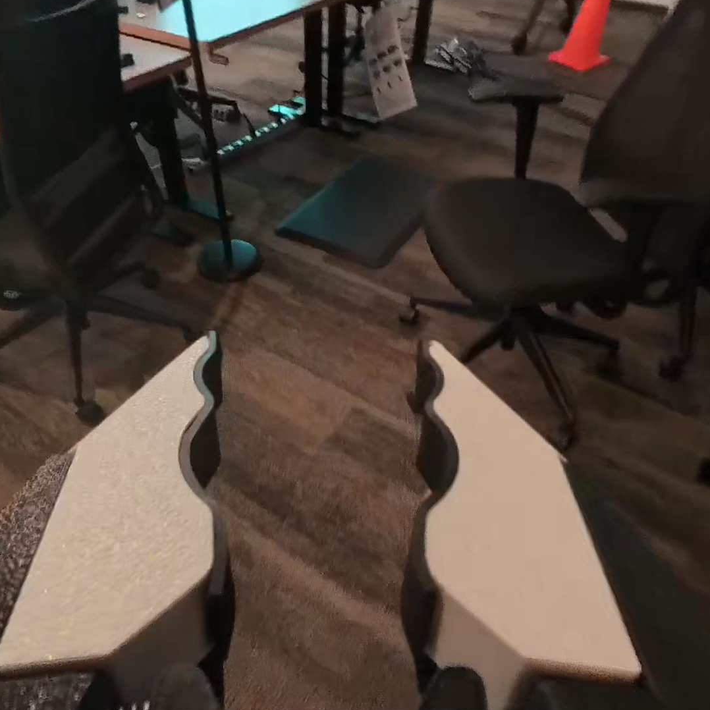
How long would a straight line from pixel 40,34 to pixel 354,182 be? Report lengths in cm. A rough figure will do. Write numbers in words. One hundred sixty-four centimetres.
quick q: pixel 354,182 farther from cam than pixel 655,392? Yes.
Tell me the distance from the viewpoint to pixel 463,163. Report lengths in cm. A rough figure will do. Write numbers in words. Two hundred seventy-two centimetres.
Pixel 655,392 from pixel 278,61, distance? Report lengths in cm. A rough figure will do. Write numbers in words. Three hundred twenty-six centimetres.
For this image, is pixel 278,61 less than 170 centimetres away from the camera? No.
